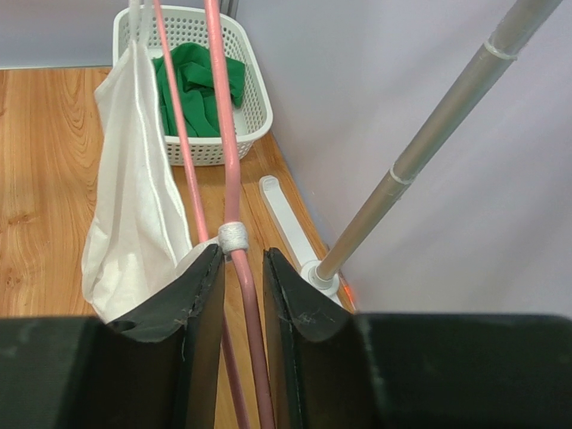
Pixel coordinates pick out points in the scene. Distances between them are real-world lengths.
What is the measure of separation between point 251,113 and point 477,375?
667mm

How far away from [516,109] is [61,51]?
2.473ft

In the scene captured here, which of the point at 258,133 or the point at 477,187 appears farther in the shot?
the point at 258,133

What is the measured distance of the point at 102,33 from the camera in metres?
0.706

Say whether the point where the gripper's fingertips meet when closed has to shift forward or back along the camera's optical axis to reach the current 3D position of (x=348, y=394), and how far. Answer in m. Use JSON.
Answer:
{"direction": "back", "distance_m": 0.111}

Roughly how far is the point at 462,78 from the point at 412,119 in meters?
0.154

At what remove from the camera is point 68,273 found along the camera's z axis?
0.463m

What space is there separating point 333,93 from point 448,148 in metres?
0.198

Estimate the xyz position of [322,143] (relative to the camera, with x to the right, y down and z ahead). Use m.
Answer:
(0.052, -0.105, 0.580)

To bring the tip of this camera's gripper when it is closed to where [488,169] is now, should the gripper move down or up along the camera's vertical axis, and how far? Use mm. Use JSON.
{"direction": "up", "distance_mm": 57}

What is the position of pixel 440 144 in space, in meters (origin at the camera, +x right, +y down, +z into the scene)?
(0.119, -0.055, 0.314)

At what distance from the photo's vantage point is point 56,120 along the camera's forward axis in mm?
591

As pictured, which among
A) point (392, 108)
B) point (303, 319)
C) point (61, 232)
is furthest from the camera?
point (61, 232)

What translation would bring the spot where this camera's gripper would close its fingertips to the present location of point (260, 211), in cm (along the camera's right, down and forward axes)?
(-2.5, -2.1, 45.9)

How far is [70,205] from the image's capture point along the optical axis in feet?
1.691

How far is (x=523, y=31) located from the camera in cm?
23.9

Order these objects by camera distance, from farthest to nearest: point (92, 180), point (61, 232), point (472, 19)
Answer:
point (92, 180) → point (61, 232) → point (472, 19)

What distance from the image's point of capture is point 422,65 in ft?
1.329

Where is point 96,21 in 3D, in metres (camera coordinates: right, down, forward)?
(-0.358, -0.366, 0.686)

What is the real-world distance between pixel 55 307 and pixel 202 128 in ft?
1.091

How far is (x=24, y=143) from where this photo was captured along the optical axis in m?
0.548

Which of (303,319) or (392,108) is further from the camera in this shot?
(392,108)

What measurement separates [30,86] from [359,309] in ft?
2.146

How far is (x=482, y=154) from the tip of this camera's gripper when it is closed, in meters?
0.301

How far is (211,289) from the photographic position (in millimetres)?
101

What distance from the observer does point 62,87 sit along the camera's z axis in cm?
63.3

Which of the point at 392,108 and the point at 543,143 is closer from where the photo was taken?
the point at 543,143
